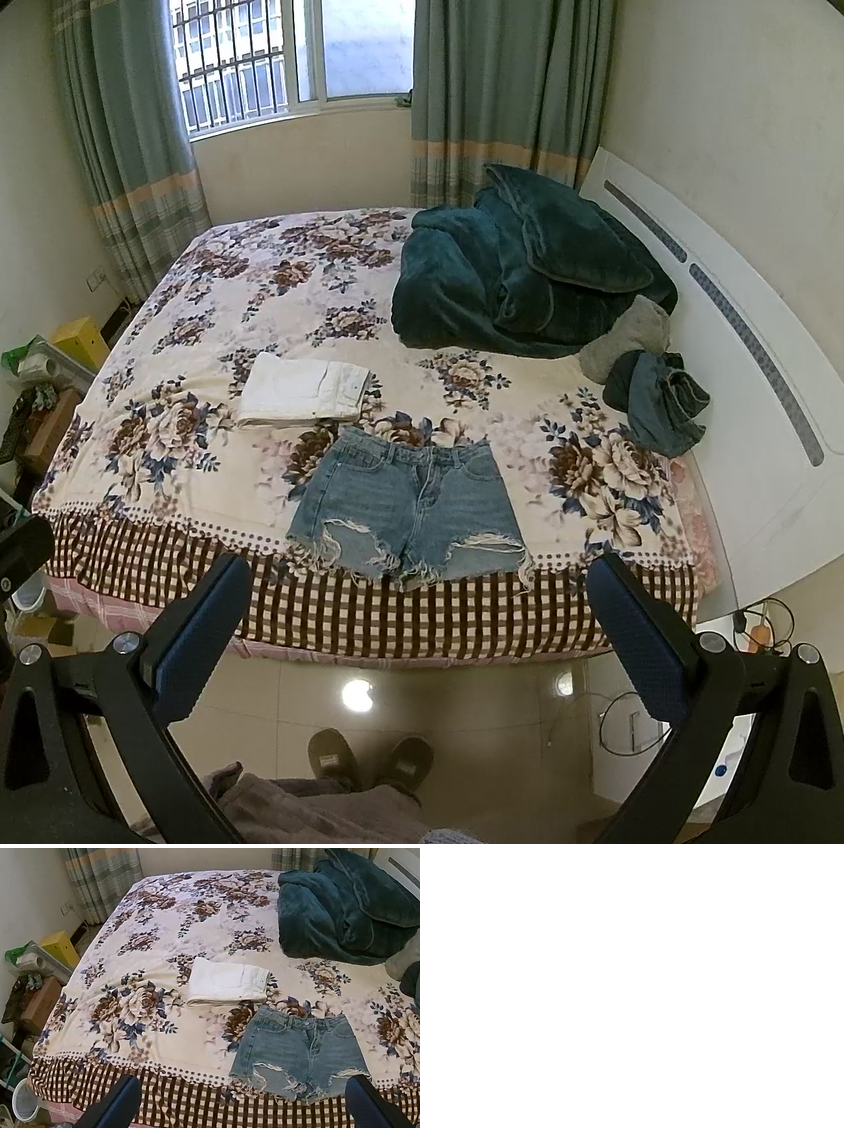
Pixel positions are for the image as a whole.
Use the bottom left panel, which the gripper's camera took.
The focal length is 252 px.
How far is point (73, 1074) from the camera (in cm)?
59.4
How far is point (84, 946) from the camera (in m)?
1.672
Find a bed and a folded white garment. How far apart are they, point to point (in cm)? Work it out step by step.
Bed: at (159, 979), depth ≈ 82.0 cm
Folded white garment: at (226, 986), depth ≈ 77.9 cm
Gap across the image ≈ 23.3 cm
Depth gap = 82.0 − 77.9 = 4.1 cm
Distance = √(gap across the image² + depth gap²) = √(23.3² + 4.1²) = 23.7 cm
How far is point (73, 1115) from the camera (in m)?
0.555
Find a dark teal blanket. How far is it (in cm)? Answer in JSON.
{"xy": [345, 918], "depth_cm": 82.4}
